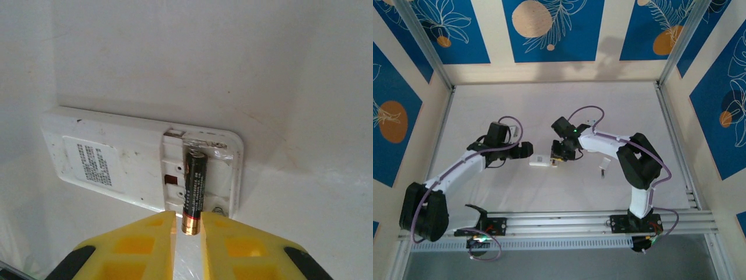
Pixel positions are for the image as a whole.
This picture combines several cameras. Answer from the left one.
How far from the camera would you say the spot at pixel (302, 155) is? Approximately 98 mm.
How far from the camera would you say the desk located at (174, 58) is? Approximately 106 mm.
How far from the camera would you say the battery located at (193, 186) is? Approximately 110 mm.
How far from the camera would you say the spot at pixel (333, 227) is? Approximately 104 mm.
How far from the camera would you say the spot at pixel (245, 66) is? Approximately 94 mm.
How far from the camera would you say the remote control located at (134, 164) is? Approximately 119 mm.
